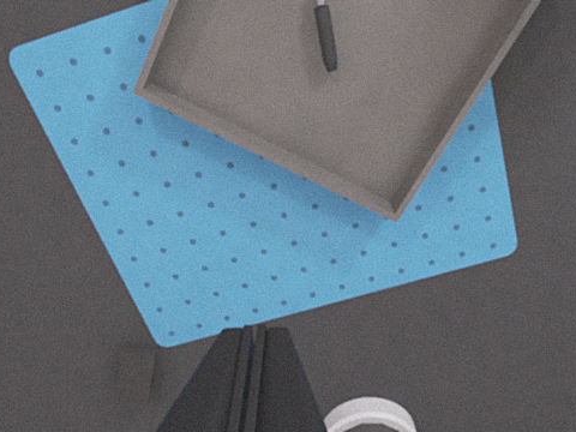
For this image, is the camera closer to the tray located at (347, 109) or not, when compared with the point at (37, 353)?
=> Yep
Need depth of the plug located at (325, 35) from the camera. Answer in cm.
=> 33.5cm
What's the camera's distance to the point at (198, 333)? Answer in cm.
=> 44.7cm
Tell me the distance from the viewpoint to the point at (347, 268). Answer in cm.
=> 41.9cm
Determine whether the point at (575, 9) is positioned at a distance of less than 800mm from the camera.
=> Yep
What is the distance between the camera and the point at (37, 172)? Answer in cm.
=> 39.2cm
